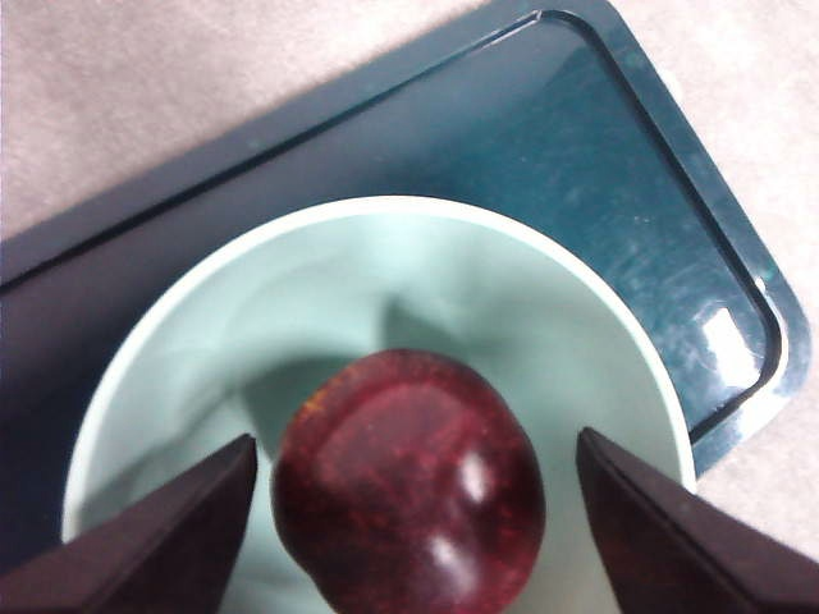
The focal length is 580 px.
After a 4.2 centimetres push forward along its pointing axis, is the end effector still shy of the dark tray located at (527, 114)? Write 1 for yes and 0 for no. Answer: 1
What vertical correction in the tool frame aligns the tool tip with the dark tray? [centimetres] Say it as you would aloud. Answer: Six centimetres up.
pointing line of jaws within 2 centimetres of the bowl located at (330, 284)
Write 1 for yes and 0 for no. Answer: 0
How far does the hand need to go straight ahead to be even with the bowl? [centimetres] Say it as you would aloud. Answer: Three centimetres.
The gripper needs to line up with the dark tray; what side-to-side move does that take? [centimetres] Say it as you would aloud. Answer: Three centimetres to the right.
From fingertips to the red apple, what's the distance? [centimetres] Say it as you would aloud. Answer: Two centimetres.
